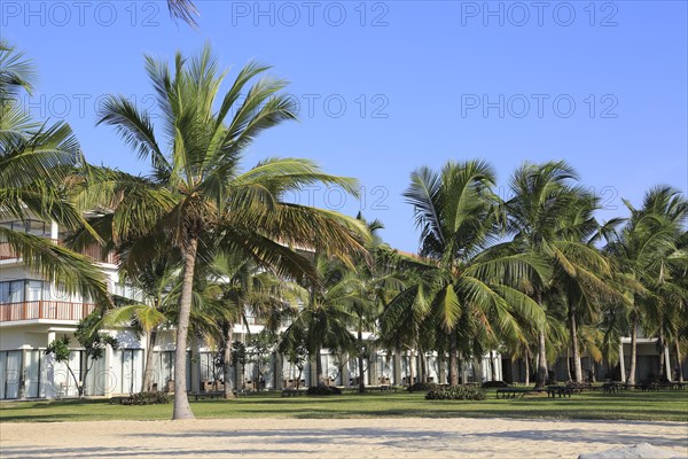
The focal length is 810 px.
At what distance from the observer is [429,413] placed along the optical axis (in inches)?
757

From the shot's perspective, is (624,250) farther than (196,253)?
Yes

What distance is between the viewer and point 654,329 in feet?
129

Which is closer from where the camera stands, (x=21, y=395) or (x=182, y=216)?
(x=182, y=216)

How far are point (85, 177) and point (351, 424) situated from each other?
24.9 feet

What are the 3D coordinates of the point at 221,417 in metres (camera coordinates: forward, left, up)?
(19.77, 2.97, -4.56)

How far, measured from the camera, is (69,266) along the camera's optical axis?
1509cm

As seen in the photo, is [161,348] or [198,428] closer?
[198,428]

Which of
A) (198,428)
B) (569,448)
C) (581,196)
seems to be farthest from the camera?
(581,196)

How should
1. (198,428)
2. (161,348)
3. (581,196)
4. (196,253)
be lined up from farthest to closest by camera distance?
(161,348)
(581,196)
(196,253)
(198,428)

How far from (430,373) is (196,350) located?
2729 cm

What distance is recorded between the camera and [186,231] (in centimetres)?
1914

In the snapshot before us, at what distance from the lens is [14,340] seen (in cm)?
3956

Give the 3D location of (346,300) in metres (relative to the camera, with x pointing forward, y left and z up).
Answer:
(38.28, -0.14, -3.32)

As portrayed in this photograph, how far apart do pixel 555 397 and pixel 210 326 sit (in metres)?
13.4

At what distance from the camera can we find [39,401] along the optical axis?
37.8 metres

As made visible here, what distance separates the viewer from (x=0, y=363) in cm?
4003

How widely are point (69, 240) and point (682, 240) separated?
30.1 meters

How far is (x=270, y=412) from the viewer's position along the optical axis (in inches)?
850

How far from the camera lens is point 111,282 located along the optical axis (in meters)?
41.1

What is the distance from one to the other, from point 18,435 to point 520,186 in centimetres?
2011

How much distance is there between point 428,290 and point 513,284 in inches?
120

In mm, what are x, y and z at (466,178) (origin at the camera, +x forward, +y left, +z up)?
(25328, -3806, 1590)
